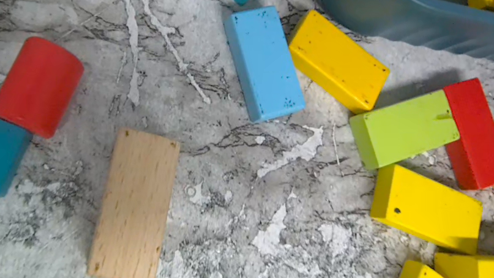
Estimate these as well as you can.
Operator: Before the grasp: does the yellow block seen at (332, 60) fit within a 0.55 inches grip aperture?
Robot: Nope.
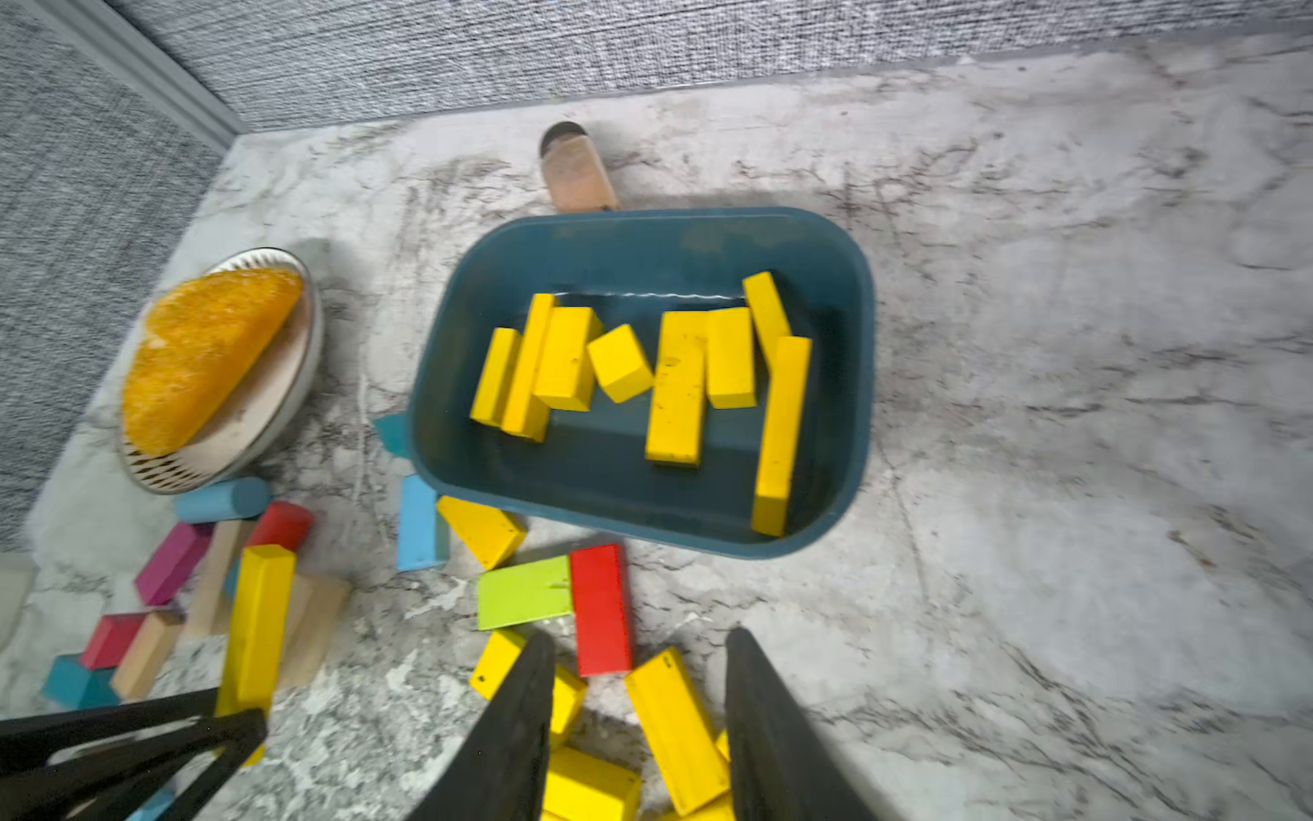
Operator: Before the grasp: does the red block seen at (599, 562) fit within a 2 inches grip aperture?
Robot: Yep.
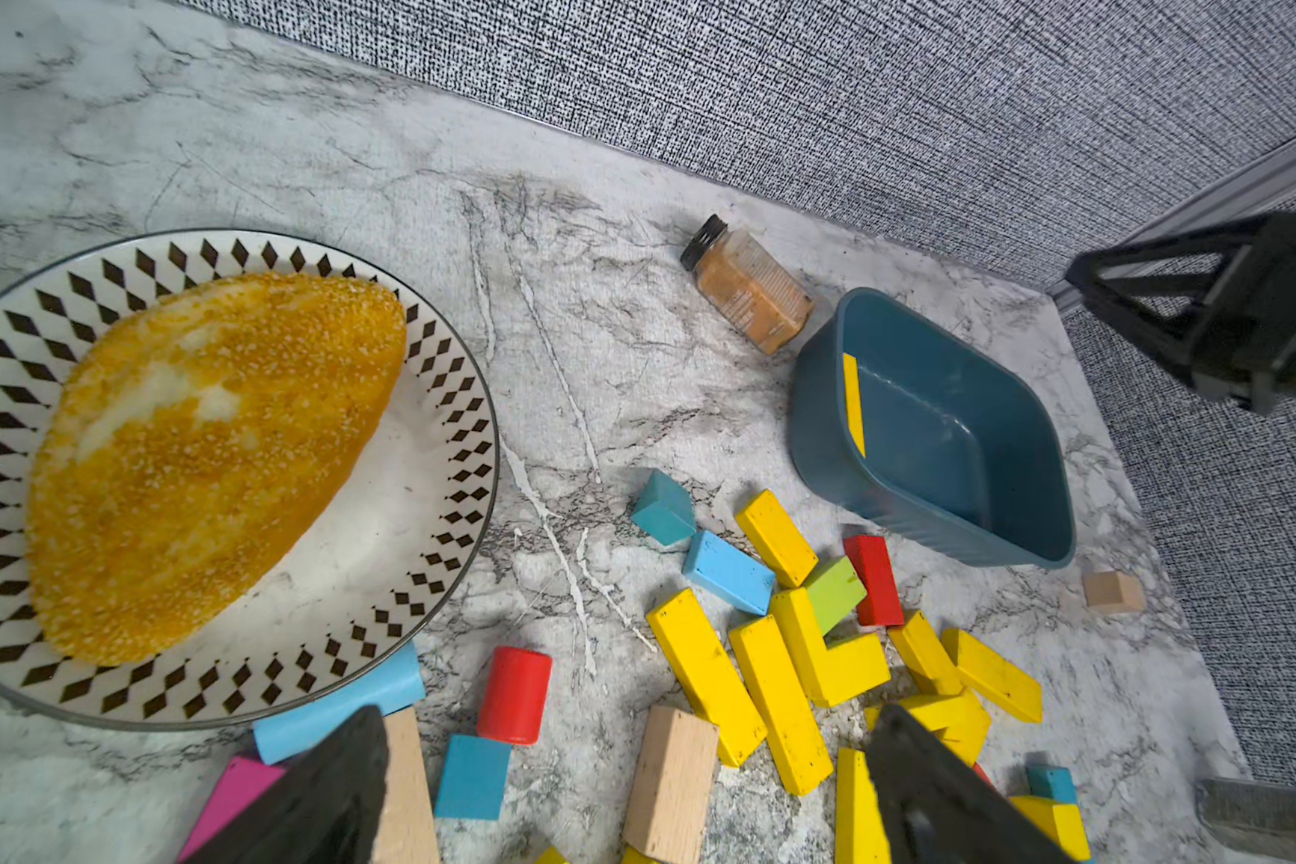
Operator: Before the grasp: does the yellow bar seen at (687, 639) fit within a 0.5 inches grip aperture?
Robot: Nope.
